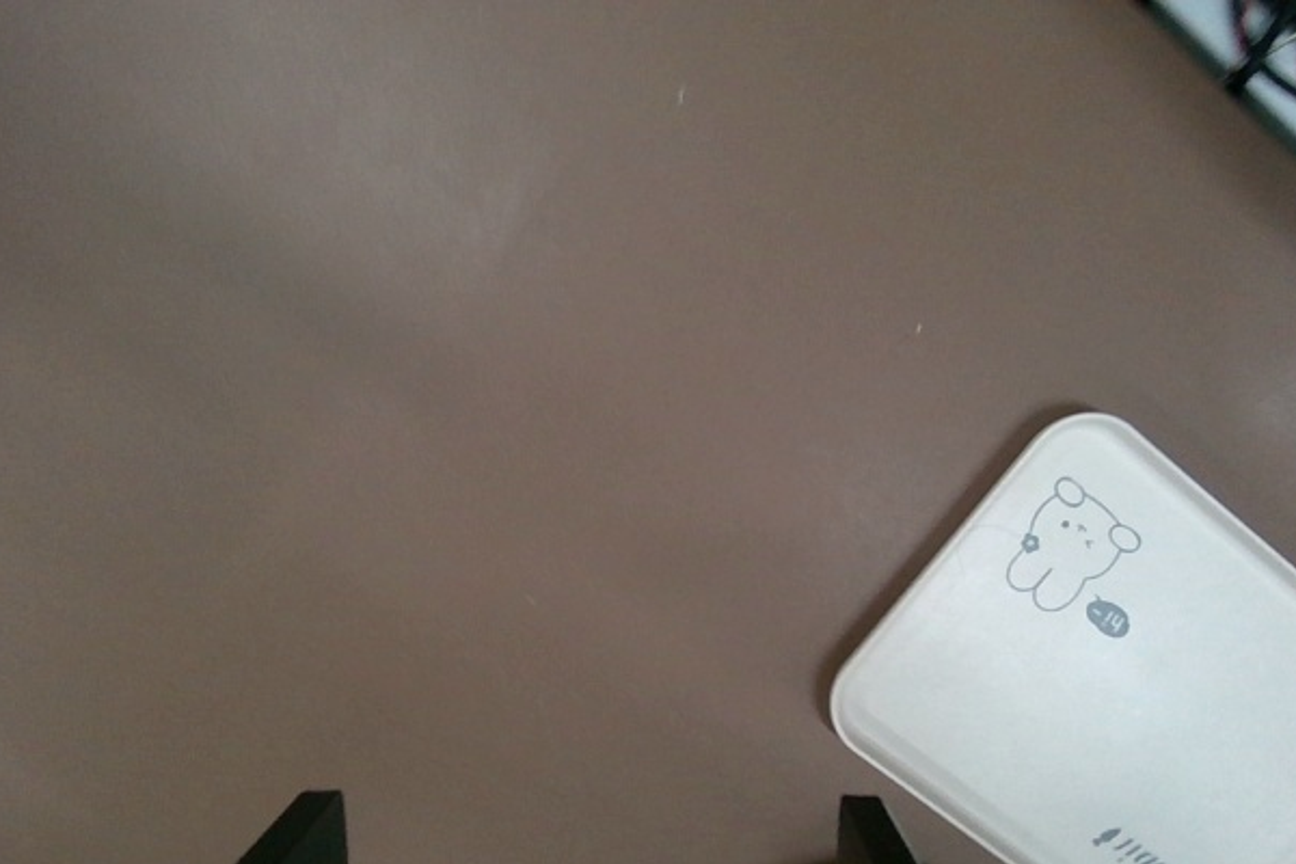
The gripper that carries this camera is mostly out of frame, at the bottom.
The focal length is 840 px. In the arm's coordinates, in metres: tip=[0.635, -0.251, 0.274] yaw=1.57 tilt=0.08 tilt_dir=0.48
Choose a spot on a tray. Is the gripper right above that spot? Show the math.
Tray: pixel (1113, 692)
Spot straight below the gripper: (604, 560)
Error right in the image ≈ 0.282 m
Error up in the image ≈ -0.084 m
Image right, in the arm's axes = (cos(yaw), sin(yaw)) = (cos(1.57), sin(1.57)) = (0.001, 1.000)
Image up, in the arm's axes = (-sin(yaw), cos(yaw)) = (-1.000, 0.001)
Move = error right × image right + error up × image up = 0.282 × (0.001, 1.000) + (-0.084) × (-1.000, 0.001) = (0.084, 0.282) m
Target = tip + move = (0.635, -0.251) + (0.084, 0.282) = (0.719, 0.031) m
Length of the move = √(0.084² + 0.282²) = 0.294 m
Lined up (within 0.02 m)? 0.294 ≥ 0.02, so no
